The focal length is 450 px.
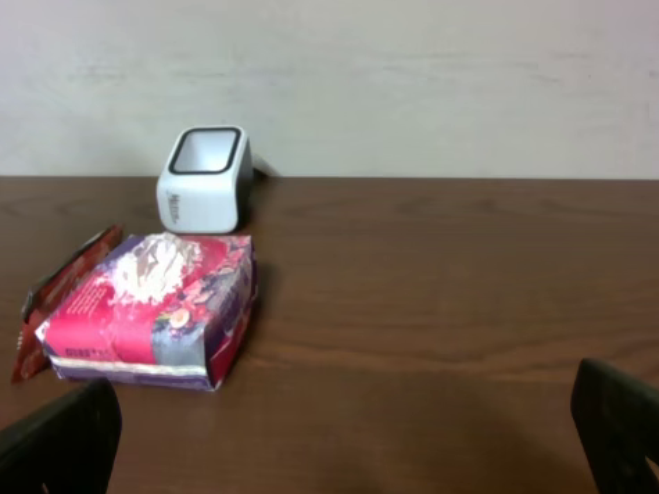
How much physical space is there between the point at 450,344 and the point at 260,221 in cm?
27.2

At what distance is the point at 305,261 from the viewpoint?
445 mm

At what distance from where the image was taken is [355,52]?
0.535m

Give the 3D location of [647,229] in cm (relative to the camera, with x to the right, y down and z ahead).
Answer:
(33.4, -1.8, 46.5)

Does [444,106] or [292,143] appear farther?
[292,143]

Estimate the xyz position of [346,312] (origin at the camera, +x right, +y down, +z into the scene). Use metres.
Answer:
(0.014, 0.055, 0.377)

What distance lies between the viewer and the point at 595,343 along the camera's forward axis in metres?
0.330

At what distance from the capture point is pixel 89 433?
0.084m

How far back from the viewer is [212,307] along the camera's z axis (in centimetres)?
30.3

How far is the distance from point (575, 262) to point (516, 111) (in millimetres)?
222

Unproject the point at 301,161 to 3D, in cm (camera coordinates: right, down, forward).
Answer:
(-3.7, -11.7, 61.8)

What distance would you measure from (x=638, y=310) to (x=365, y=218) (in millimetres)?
275

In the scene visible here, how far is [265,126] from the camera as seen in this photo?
0.598m

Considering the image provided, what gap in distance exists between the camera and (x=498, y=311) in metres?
0.366

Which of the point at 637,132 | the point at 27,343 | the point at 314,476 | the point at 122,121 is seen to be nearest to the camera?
the point at 314,476

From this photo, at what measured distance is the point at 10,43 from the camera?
0.584 m

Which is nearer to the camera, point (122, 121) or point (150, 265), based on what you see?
point (150, 265)

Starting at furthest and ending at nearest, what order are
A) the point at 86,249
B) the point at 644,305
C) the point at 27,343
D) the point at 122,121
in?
1. the point at 122,121
2. the point at 86,249
3. the point at 644,305
4. the point at 27,343

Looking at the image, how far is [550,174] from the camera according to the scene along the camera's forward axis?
0.582m

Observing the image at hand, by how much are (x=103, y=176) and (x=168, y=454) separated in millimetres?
516

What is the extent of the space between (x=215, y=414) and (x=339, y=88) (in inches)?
16.32

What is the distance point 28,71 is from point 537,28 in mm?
645

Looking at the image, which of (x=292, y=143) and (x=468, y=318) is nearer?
(x=468, y=318)
